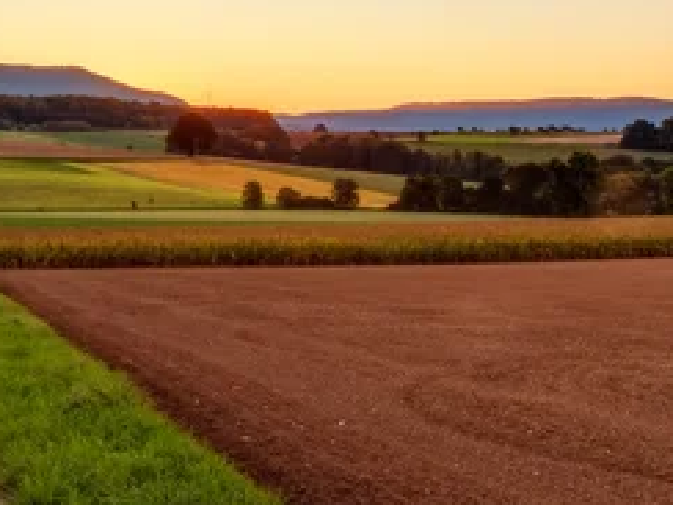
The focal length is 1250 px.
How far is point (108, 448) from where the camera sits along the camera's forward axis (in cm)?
1302

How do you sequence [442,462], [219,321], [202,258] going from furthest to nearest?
[202,258] > [219,321] > [442,462]

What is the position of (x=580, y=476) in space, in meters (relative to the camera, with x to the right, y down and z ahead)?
(2.52, 2.31, 13.20)

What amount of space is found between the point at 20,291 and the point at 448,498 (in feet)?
126

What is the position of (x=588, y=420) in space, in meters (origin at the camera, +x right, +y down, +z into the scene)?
(3.33, 2.22, 16.80)

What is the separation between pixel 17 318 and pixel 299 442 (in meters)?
16.6

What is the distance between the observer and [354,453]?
46.6ft

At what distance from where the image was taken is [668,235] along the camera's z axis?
2732 inches

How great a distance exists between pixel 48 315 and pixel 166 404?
18.4m

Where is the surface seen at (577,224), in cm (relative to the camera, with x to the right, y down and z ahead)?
(1469, -171, 7663)

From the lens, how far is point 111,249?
66.9 metres

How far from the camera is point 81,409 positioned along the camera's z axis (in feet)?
50.4

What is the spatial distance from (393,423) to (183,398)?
3.57m

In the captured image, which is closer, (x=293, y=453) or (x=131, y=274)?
(x=293, y=453)

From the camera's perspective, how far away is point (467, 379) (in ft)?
69.4

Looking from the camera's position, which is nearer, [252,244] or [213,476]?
[213,476]

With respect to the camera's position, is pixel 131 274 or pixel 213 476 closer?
pixel 213 476

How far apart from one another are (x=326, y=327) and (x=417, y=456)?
1717 centimetres

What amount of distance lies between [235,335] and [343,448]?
14992 millimetres

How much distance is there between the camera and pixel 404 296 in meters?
42.1

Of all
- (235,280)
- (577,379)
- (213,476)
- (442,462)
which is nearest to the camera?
(213,476)

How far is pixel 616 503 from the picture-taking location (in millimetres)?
11951

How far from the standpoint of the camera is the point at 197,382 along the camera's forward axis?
2040 cm
